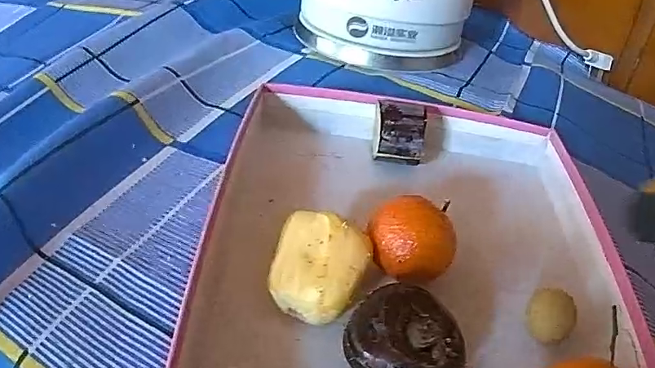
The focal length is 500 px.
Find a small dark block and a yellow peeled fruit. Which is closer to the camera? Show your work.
Small dark block: at (400, 132), depth ≈ 26.8 cm
Yellow peeled fruit: at (319, 267), depth ≈ 19.5 cm
Compare the depths: 19.5 < 26.8
Closer to the camera: yellow peeled fruit
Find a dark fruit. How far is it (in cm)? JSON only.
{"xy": [404, 350], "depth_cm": 17.4}
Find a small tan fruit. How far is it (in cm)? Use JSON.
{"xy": [551, 316], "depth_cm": 20.4}
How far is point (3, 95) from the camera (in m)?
0.308
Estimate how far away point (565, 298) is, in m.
0.207
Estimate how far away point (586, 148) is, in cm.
35.4
